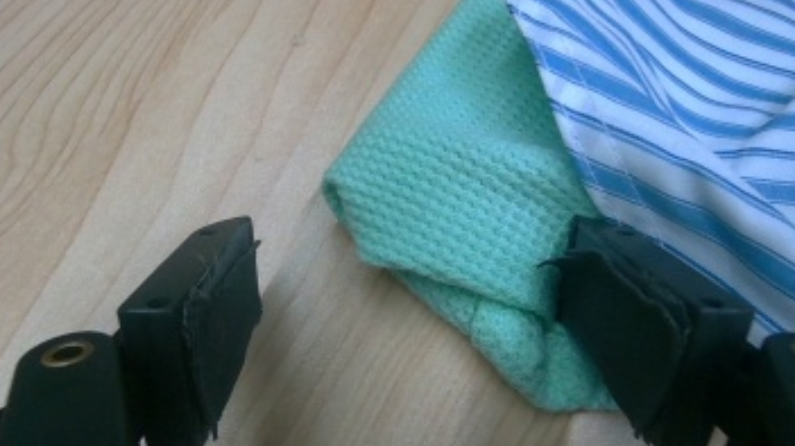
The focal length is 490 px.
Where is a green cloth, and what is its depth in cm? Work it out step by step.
Position in the image: (454, 191)
Endpoints: (406, 72), (544, 407)
Size in pixels = √((544 − 406)² + (407 − 72)²) = 362 px
Real size ≈ 8.3 cm
Distance from the camera = focal length × real size / size in pixels = 490 × 8.3 / 362 = 11.2 cm
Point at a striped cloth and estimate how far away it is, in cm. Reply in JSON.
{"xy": [701, 78], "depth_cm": 11.4}
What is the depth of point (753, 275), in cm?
8.4
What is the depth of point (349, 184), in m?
0.108
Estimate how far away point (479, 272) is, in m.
0.101
